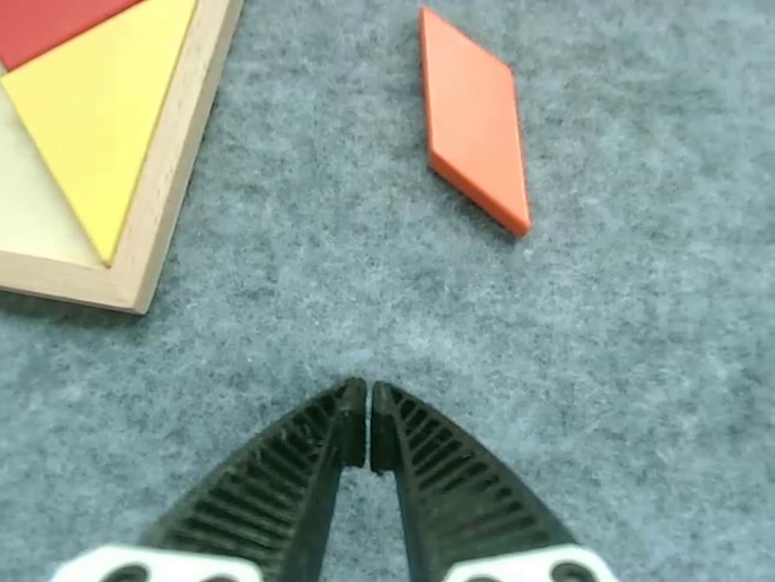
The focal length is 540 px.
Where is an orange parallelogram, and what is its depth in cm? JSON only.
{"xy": [475, 148], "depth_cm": 15.1}
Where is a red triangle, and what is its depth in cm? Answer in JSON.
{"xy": [33, 24], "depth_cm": 16.2}
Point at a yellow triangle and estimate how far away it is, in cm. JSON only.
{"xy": [87, 100], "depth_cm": 15.6}
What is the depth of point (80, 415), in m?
0.144
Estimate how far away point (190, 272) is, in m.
0.154
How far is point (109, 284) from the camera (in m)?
0.144
